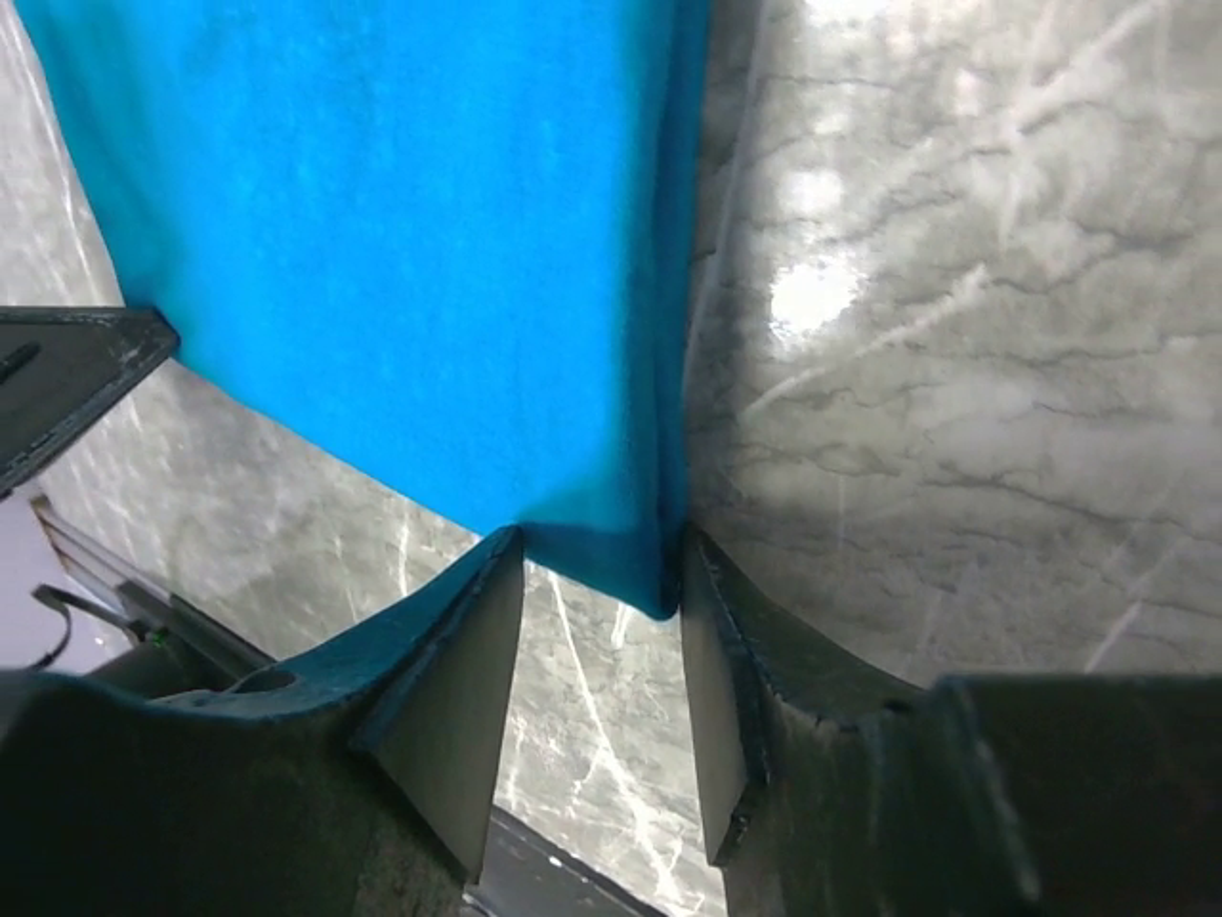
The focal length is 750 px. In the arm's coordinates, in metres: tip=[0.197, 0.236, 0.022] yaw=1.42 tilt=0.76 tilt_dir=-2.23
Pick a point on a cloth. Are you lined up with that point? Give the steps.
Cloth: pixel (401, 218)
Where the gripper would land if it went straight down: (601, 546)
Error right in the image: about -0.049 m
Error up in the image: about 0.057 m
Image right, in the arm's axes = (cos(yaw), sin(yaw)) = (cos(1.42), sin(1.42)) = (0.150, 0.989)
Image up, in the arm's axes = (-sin(yaw), cos(yaw)) = (-0.989, 0.150)
Move = error right * image right + error up * image up = -0.049 * (0.150, 0.989) + 0.057 * (-0.989, 0.150) = (-0.064, -0.040) m
Target = tip + move = (0.197, 0.236) + (-0.064, -0.040) = (0.133, 0.196) m
Distance to move = sqrt((-0.064)^2 + (-0.040)^2) = 0.075 m
Lined up (within 0.02 m)? 0.075 >= 0.02, so no
